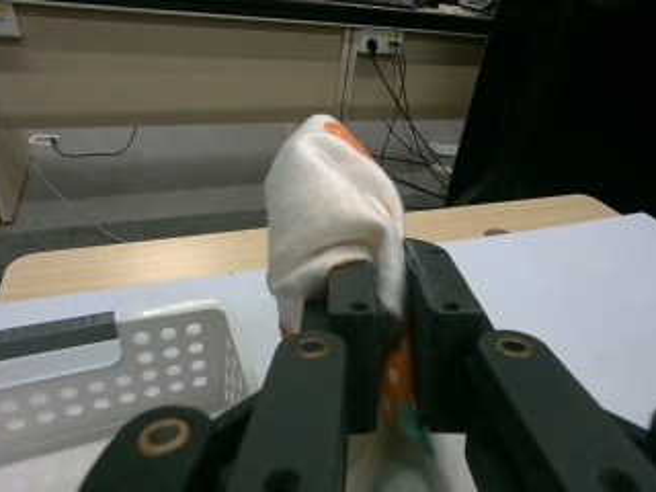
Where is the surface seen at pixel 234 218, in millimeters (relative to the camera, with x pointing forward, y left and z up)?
(1777, 366, 110)

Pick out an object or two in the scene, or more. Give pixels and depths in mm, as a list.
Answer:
- cloth (329, 210): 97 mm
- white perforated basket (46, 378): 259 mm

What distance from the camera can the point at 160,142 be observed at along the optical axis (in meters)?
2.253

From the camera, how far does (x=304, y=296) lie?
9.9 centimetres

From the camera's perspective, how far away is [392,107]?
179.5cm

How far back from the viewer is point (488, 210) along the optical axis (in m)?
0.644

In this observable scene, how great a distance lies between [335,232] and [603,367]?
39.6 centimetres

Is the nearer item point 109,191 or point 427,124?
point 109,191

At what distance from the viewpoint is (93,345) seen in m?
0.282

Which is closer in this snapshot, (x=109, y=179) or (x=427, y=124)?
(x=109, y=179)

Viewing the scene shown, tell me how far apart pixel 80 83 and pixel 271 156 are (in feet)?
3.111

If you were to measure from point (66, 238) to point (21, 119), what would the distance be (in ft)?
1.333

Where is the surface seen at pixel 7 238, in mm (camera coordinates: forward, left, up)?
(1534, 1075, 24)

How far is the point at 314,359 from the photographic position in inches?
2.67

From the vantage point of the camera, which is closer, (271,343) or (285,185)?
(285,185)

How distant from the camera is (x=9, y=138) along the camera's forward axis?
1536mm

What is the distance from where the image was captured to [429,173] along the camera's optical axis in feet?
7.074

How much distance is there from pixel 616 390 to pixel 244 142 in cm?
221.4
